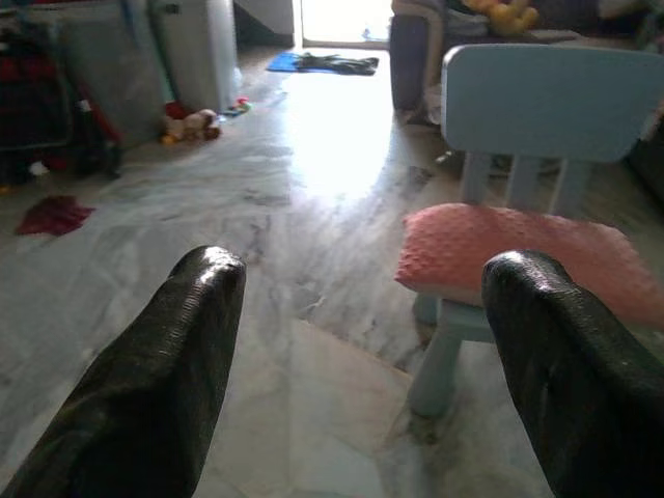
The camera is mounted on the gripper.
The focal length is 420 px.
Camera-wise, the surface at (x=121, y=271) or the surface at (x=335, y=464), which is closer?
The surface at (x=335, y=464).

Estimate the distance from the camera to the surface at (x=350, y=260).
124.1 cm.

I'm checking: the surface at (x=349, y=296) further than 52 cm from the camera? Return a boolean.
True

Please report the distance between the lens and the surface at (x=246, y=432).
84.8 cm.

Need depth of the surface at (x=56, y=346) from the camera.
100.0 cm.

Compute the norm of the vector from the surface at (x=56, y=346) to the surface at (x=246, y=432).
52.6 cm.

